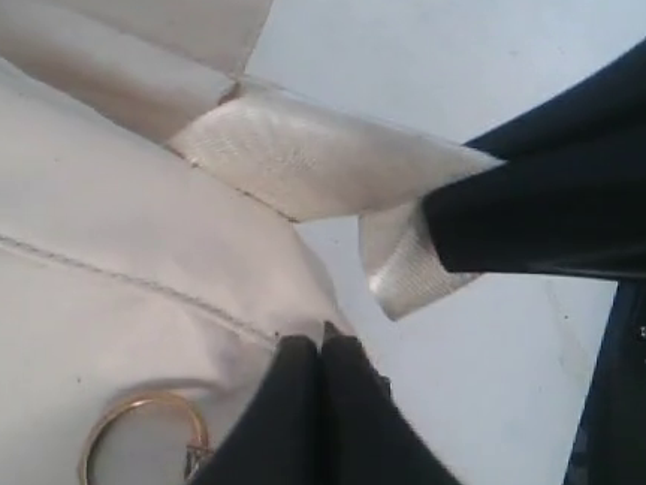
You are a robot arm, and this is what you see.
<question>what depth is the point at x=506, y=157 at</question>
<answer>~5.5 inches</answer>
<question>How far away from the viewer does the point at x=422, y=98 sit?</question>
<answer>~17.4 inches</answer>
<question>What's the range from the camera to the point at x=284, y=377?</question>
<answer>~4.0 inches</answer>
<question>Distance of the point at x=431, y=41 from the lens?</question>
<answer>~17.8 inches</answer>
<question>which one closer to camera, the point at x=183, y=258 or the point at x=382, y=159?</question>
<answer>The point at x=382, y=159</answer>
